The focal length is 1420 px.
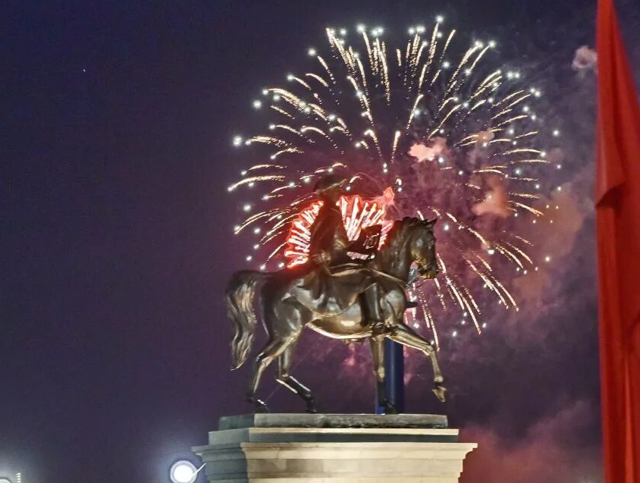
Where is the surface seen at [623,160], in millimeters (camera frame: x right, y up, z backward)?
(2490, 667, -11601)

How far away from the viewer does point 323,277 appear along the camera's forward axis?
2147 cm

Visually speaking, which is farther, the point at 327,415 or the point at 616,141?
the point at 327,415

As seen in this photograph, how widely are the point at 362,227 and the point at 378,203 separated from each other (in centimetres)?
190

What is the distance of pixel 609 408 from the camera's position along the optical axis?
11.2 meters

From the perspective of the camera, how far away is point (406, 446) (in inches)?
810

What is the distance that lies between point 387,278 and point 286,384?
2232 millimetres

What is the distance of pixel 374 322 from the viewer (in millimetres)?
21643

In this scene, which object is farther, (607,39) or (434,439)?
(434,439)

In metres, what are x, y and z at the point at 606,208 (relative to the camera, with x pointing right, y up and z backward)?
(2.31, 0.26, -11.43)

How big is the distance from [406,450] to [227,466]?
8.64 feet

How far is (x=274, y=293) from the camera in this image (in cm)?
2148

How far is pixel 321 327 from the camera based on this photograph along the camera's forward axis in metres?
21.7

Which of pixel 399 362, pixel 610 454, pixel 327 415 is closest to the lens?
pixel 610 454

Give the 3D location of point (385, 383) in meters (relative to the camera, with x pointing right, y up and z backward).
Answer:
(1.03, -2.23, -22.26)

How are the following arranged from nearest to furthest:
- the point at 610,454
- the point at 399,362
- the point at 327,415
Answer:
1. the point at 610,454
2. the point at 327,415
3. the point at 399,362

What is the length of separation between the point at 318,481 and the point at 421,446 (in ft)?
5.30

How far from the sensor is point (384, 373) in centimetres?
2209

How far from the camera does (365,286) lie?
70.9 ft

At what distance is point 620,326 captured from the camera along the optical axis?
11239 millimetres

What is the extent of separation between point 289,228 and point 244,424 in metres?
4.42

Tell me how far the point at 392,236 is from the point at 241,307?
8.38 feet
